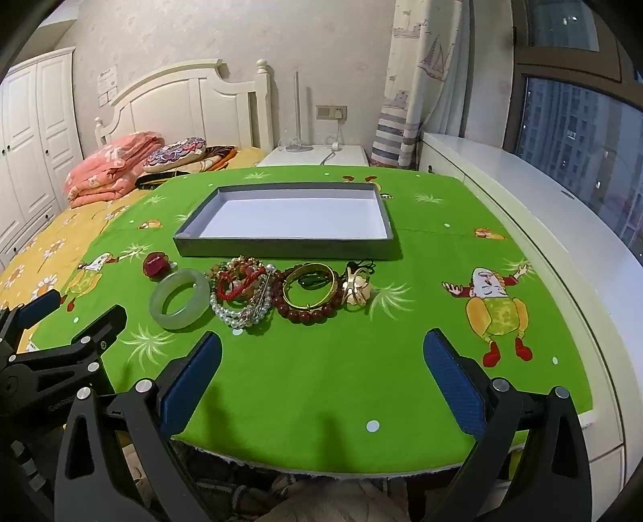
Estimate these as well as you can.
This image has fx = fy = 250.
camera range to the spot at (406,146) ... 845 mm
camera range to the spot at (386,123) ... 983 mm
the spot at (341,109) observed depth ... 1212 mm
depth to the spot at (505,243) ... 332 mm
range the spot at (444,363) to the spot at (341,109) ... 1461 mm
